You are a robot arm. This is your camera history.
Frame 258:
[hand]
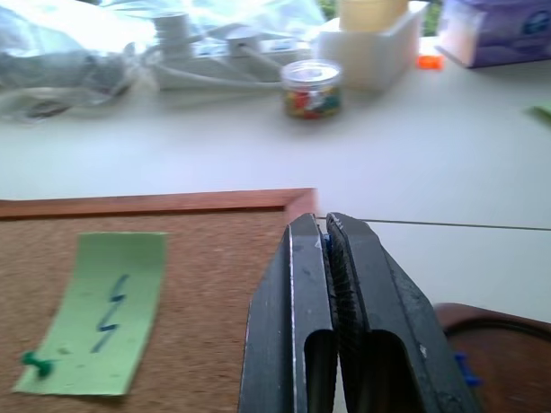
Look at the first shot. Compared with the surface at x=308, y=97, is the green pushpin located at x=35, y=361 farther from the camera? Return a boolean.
False
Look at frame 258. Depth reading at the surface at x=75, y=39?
About 384 mm.
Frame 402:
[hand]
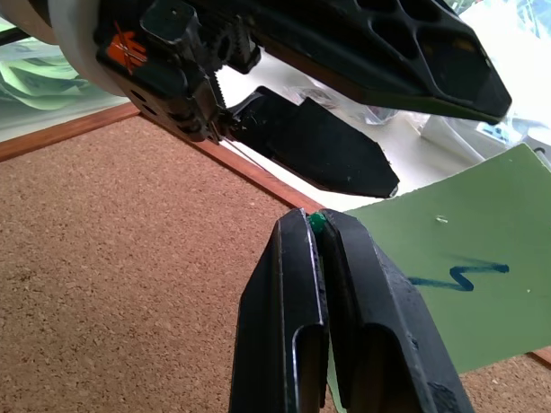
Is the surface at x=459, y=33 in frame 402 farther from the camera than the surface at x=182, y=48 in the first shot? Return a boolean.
False
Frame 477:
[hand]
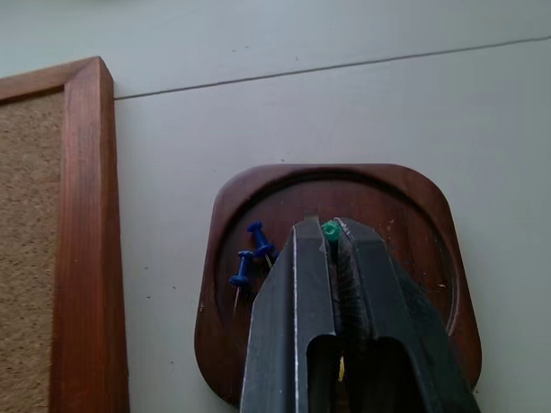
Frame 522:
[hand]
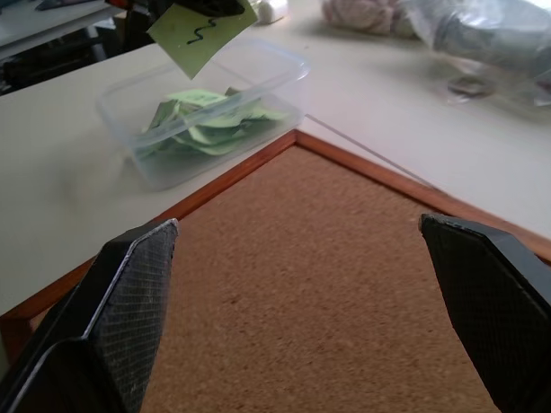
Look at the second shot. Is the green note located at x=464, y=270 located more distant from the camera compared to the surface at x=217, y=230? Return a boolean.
False
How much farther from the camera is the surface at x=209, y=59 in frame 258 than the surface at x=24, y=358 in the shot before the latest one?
268 mm.
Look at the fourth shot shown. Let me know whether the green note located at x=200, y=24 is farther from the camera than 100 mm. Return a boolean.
True
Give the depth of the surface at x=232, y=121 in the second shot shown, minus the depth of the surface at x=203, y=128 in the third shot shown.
-51 mm.
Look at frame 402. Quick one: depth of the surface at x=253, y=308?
About 65 mm.
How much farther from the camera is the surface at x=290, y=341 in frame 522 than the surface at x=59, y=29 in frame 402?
98 mm.
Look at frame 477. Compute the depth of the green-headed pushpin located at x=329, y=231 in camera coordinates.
About 88 mm.
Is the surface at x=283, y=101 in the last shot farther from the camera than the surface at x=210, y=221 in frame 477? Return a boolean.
True
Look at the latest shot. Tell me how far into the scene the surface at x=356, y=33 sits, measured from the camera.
About 492 mm.
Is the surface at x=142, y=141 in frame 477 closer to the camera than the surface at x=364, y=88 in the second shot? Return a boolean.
False
